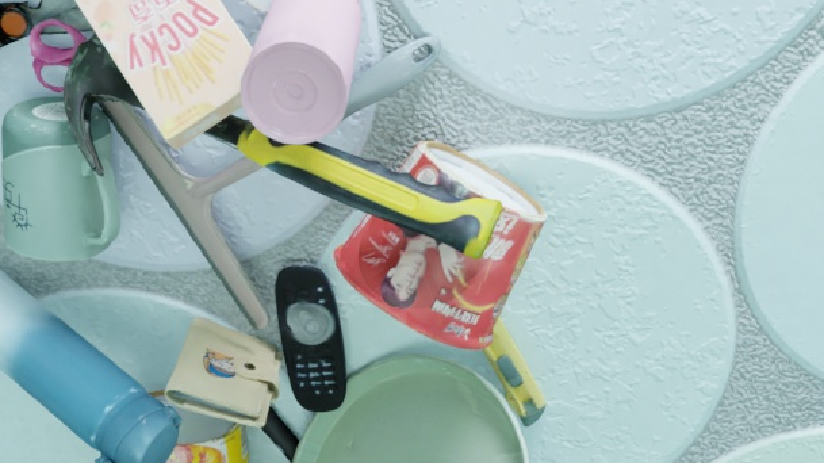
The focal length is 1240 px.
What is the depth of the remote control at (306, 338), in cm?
103.1
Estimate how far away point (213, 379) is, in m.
0.990
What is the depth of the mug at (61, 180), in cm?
93.7
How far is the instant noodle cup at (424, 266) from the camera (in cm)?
91.9
